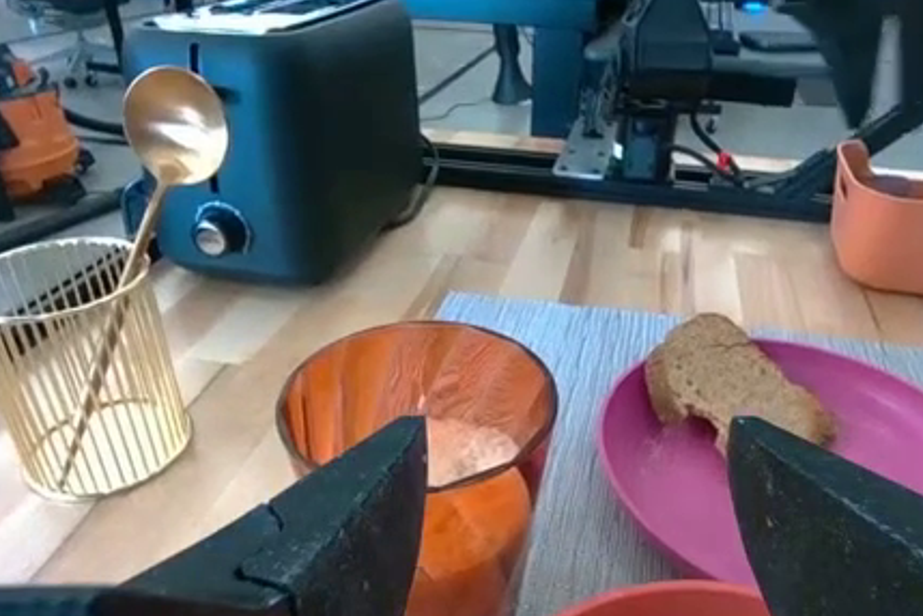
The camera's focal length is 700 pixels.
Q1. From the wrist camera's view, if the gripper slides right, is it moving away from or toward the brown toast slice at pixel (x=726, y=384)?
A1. toward

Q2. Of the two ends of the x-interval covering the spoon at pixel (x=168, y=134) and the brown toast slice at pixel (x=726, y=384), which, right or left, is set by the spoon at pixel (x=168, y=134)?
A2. left

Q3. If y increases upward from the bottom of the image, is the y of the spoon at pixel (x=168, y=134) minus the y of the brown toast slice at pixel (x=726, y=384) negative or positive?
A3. positive

